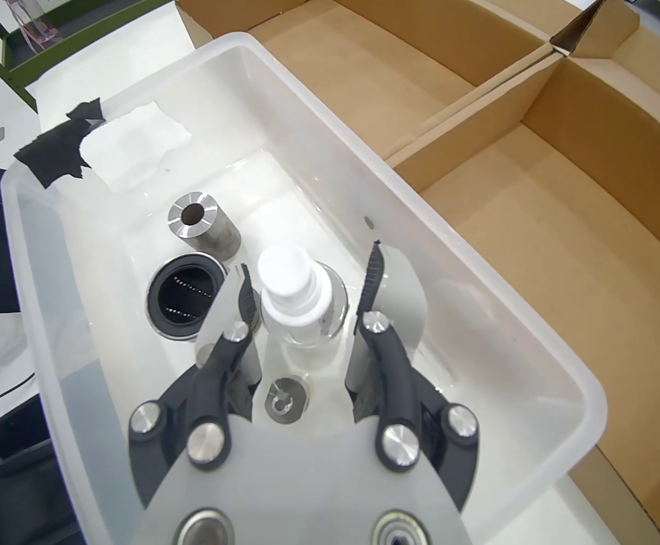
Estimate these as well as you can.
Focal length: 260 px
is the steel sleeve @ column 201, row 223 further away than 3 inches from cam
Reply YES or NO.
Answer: YES.
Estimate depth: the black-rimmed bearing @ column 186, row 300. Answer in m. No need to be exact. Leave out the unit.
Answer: 0.16
